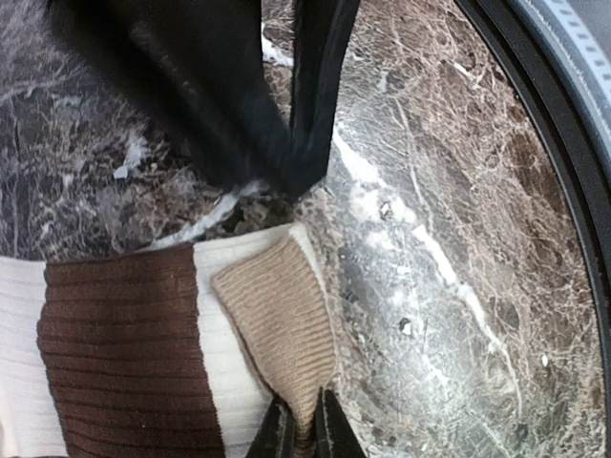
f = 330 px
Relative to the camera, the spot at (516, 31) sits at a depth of 5.2 inches.
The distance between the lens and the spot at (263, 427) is 2.8 inches.
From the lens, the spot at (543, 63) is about 5.1 inches away.
